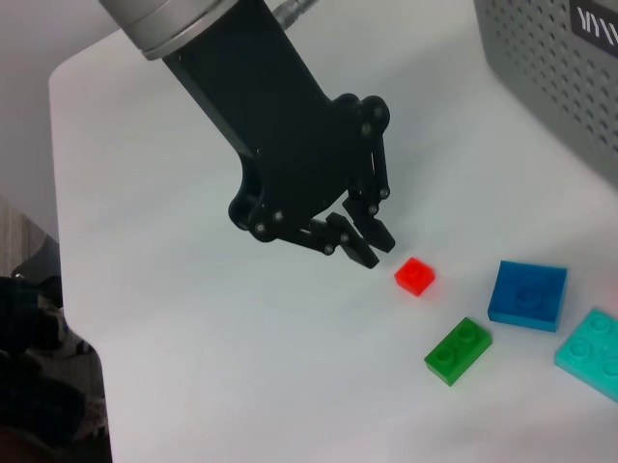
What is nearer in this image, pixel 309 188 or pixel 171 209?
pixel 309 188

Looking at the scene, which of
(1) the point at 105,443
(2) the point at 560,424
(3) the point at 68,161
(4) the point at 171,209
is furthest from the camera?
(1) the point at 105,443

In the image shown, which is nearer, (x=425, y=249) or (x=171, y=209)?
(x=425, y=249)

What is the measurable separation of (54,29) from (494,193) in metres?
0.55

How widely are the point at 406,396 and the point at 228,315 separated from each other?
0.13 meters

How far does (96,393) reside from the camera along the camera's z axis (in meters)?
1.30

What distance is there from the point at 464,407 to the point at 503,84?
0.733 ft

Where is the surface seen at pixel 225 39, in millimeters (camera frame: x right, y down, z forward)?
(-33, -72, 217)

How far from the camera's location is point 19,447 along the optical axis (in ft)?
3.44

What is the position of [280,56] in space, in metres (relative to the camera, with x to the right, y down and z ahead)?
(-0.014, -0.070, 0.230)

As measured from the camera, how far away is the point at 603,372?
25.5 centimetres

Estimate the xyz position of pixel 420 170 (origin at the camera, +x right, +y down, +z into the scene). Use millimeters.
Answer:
(68, -41, 377)

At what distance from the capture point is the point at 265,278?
1.216 feet

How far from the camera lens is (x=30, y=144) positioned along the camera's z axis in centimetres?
74.3

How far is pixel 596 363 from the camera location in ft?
0.85

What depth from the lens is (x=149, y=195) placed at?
46.6cm

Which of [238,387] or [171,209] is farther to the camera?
[171,209]

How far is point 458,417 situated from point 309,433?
0.07 m

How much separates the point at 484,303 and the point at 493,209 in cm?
6.1

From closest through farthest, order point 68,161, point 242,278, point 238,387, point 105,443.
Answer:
point 238,387 < point 242,278 < point 68,161 < point 105,443

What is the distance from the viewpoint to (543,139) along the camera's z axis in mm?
356

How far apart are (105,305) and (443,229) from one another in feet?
0.78

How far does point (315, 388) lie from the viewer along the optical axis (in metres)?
0.31
